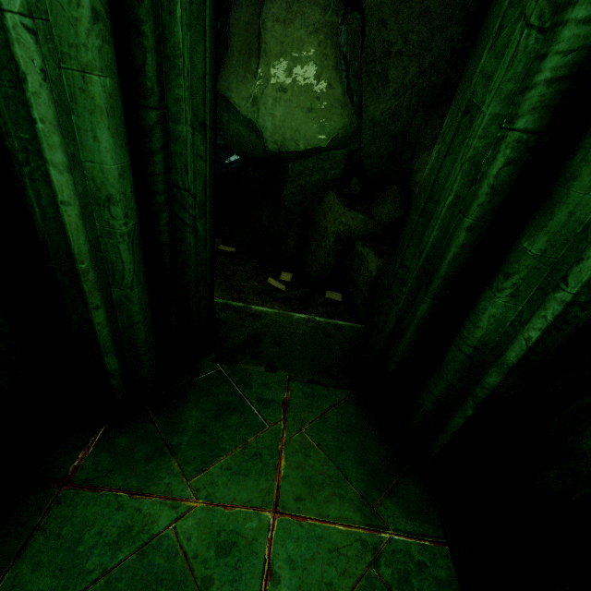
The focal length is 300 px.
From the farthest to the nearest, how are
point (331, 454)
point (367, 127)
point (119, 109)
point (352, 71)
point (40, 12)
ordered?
point (367, 127), point (352, 71), point (331, 454), point (119, 109), point (40, 12)

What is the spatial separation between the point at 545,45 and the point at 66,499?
9.16ft

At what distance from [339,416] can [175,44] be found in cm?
219

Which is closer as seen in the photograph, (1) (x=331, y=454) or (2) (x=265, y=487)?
(2) (x=265, y=487)

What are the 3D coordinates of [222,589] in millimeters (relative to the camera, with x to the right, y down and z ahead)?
(-310, 1242, 1248)

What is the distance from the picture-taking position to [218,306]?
2.79 m

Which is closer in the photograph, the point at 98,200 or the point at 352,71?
the point at 98,200

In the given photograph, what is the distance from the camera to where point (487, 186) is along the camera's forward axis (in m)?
1.33

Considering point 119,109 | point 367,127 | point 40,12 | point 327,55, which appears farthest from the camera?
point 367,127

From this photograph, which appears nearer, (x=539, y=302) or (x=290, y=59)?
(x=539, y=302)

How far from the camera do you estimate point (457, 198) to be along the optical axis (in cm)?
147

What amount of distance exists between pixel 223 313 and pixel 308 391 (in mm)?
1078

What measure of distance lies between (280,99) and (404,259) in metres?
7.08

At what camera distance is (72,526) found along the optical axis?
1.33 metres

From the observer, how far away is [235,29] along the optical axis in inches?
269

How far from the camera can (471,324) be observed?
1398mm

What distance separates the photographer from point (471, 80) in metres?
1.28

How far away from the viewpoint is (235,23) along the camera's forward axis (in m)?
6.79

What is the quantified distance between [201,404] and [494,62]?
7.62 ft

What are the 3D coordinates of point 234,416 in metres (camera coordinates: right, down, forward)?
(-0.40, 0.78, 1.91)

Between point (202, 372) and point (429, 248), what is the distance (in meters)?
1.71

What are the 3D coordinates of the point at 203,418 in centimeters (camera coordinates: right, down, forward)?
(-58, 78, 186)

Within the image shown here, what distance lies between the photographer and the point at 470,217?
1417 mm
